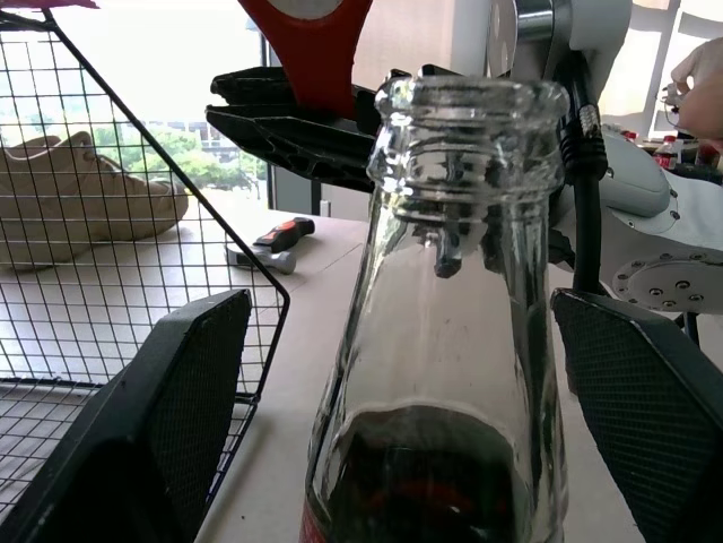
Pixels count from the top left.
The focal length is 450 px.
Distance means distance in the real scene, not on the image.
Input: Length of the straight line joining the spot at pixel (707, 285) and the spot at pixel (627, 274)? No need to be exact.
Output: 37 millimetres
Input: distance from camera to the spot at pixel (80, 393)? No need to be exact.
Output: 256 millimetres
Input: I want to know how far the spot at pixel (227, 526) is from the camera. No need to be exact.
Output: 183 millimetres
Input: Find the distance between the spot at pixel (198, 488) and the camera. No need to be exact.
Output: 70 millimetres
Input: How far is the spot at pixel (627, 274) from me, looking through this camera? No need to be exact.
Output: 203 millimetres
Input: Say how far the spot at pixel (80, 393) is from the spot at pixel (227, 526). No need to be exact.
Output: 134 millimetres
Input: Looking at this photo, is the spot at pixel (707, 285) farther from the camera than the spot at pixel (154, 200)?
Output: no
